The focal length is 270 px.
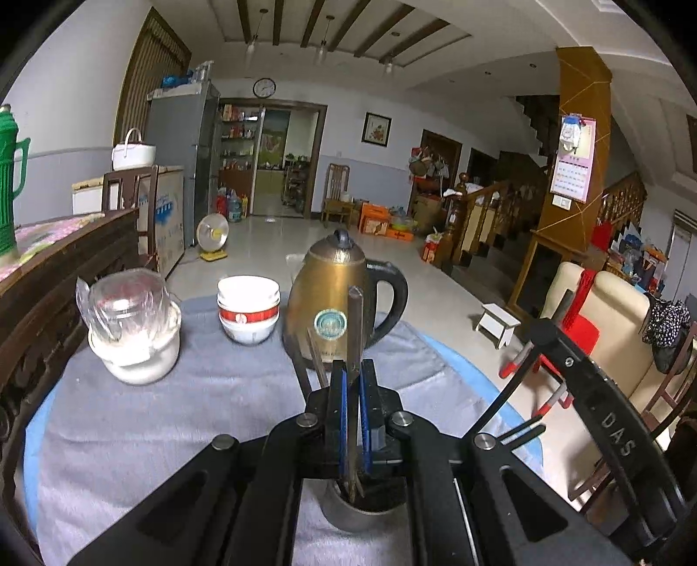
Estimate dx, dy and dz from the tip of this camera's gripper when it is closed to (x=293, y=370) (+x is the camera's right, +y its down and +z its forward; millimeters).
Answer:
(-95, 90, 318)

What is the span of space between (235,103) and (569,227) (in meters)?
4.630

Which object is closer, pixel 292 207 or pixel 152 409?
pixel 152 409

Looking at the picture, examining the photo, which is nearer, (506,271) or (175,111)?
(175,111)

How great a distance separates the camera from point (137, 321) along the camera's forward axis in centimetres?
29.0

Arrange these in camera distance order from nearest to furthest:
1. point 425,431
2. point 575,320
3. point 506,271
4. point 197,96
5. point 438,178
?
point 425,431
point 575,320
point 197,96
point 506,271
point 438,178

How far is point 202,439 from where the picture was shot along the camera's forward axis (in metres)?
0.286

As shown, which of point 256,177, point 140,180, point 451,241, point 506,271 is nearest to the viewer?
point 140,180

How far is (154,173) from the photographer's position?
1.021 m

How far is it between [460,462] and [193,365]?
46.2cm

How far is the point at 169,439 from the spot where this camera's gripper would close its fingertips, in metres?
0.320

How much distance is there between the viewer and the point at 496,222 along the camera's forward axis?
9.719 feet

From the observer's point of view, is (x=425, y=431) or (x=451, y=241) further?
(x=451, y=241)

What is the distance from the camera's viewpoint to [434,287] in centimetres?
259.2

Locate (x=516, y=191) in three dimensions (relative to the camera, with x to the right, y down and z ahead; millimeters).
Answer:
(2243, -1436, 2841)

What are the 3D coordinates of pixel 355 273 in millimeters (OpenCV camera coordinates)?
(12, -41, 418)

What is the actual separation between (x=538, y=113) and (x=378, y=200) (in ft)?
11.988

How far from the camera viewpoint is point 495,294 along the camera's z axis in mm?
2290

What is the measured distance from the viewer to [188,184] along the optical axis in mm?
2120

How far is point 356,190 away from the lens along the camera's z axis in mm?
4420

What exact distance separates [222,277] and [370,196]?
3313 millimetres

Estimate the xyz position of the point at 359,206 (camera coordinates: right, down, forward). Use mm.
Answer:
(195, -1555, 4292)

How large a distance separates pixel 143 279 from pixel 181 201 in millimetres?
2221

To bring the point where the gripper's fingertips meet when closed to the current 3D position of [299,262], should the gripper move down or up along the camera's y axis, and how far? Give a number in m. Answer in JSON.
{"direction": "up", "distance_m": 0.095}

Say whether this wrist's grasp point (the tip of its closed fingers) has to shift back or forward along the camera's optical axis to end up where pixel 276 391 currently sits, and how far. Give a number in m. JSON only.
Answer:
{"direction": "forward", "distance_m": 0.269}

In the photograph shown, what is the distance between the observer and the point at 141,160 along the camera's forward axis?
3.579ft

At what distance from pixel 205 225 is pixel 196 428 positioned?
89.56 inches
